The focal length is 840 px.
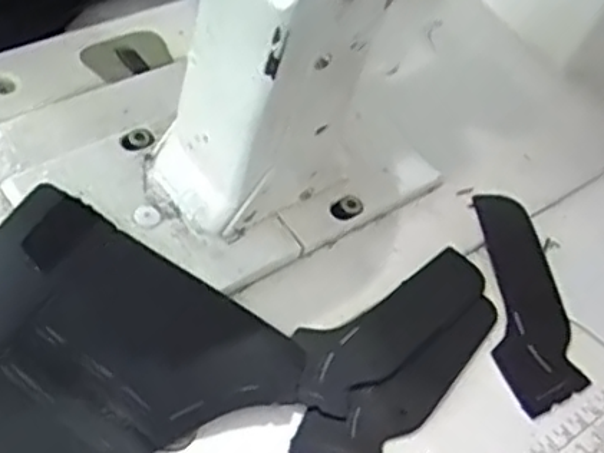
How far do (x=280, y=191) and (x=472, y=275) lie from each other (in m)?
0.11

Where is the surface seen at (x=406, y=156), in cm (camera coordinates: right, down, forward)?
(5.5, -3.6, 44.0)

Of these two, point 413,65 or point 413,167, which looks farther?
point 413,65

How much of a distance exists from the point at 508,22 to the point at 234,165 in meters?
0.28

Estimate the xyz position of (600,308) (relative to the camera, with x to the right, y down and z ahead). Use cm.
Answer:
(17.8, 4.9, 50.6)

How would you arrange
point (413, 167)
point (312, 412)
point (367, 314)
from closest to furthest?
point (312, 412)
point (367, 314)
point (413, 167)

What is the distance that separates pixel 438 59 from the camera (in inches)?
20.61

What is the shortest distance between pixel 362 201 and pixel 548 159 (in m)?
0.14

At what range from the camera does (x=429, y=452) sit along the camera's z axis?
34.9 centimetres

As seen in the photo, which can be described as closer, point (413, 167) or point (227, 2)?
point (227, 2)

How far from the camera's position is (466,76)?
20.50 inches

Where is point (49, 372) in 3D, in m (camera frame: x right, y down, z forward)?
(-0.100, 0.058, 0.329)

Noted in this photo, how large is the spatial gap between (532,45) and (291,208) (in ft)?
0.78

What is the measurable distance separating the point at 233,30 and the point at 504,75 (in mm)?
253

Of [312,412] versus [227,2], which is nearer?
[227,2]

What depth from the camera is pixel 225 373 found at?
0.35 m

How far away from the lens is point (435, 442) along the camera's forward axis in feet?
1.17

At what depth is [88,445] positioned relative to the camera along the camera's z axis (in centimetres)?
31.6

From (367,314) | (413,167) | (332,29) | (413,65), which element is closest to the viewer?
(332,29)

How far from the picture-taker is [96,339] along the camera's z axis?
1.111 ft

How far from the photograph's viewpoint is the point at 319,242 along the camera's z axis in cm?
40.4

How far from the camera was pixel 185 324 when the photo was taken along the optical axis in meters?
0.35

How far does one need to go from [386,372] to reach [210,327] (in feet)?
0.27
